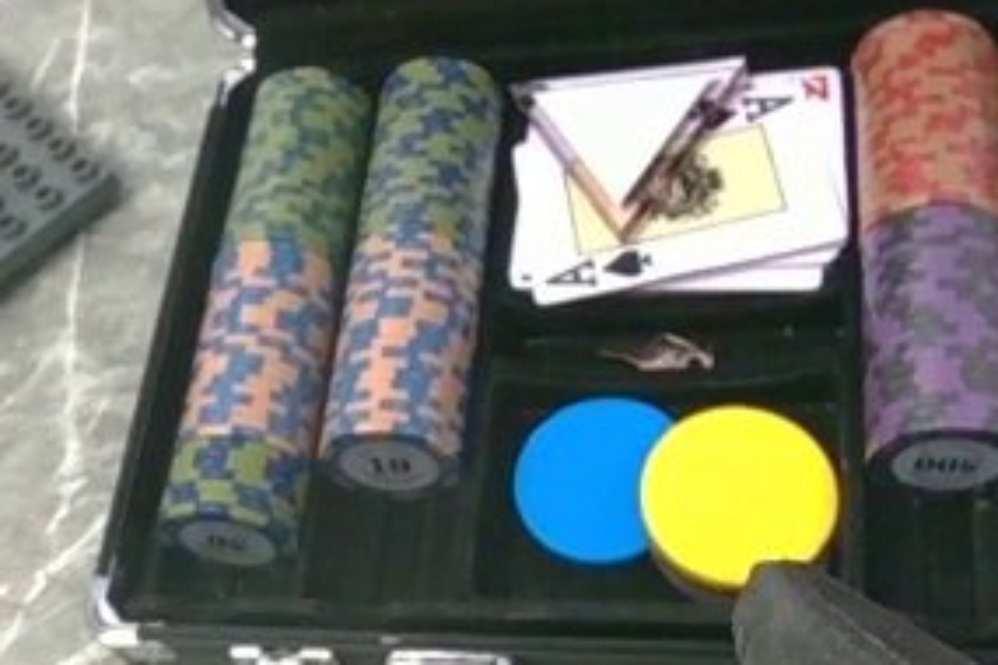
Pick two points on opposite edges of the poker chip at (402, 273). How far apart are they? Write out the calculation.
Real span ≈ 3.7 cm
Edges: (350, 267), (478, 283)
Span in pixels = √((478 − 350)² + (283 − 267)²) = 129 px
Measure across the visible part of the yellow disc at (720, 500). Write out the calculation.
Real span ≈ 5.0 cm
Edges: (649, 528), (828, 458)
Span in pixels = √((828 − 649)² + (528 − 458)²) = 192 px
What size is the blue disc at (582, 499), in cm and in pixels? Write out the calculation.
Real span ≈ 4.7 cm
Edges: (571, 558), (602, 400)
Span in pixels = √((602 − 571)² + (558 − 400)²) = 161 px
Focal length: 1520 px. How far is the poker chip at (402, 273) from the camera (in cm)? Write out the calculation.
Distance from the camera = focal length × real span ÷ span in pixels = 1520 × 3.7 ÷ 129 = 43.6 cm
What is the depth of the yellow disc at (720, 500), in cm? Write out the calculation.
Distance from the camera = focal length × real span ÷ span in pixels = 1520 × 5.0 ÷ 192 = 39.6 cm
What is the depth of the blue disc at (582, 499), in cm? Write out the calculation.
Distance from the camera = focal length × real span ÷ span in pixels = 1520 × 4.7 ÷ 161 = 44.4 cm
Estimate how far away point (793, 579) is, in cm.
13.5
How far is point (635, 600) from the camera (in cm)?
40.0
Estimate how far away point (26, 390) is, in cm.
51.0
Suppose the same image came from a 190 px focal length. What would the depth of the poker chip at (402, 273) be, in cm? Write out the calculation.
Distance from the camera = focal length × real span ÷ span in pixels = 190 × 3.7 ÷ 129 = 5.4 cm
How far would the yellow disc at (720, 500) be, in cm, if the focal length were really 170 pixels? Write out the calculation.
Distance from the camera = focal length × real span ÷ span in pixels = 170 × 5.0 ÷ 192 = 4.4 cm
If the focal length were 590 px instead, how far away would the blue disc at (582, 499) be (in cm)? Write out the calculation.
Distance from the camera = focal length × real span ÷ span in pixels = 590 × 4.7 ÷ 161 = 17.2 cm
